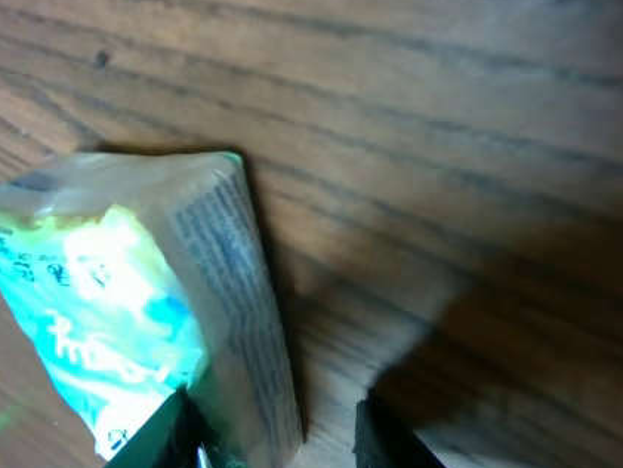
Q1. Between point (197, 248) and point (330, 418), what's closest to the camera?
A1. point (197, 248)

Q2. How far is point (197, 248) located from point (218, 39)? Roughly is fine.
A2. 3 cm

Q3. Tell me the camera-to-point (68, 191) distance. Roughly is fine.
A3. 8 cm

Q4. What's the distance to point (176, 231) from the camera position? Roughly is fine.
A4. 7 cm

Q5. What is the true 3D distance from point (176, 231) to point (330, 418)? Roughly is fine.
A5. 6 cm

